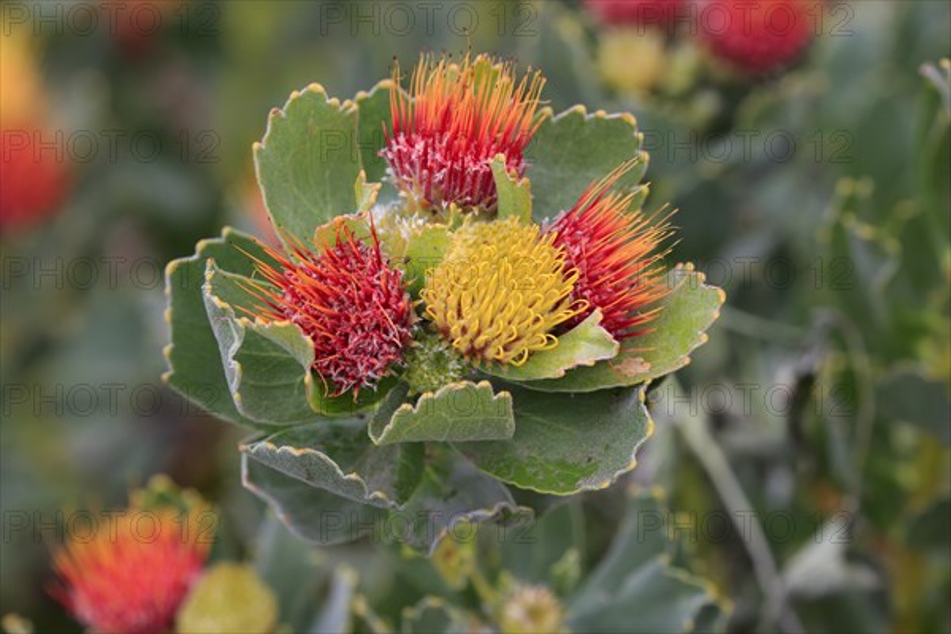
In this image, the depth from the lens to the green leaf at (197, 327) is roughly 14.6 in.
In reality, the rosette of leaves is 4.1 in wide.
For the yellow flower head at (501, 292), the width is 1.2 in.
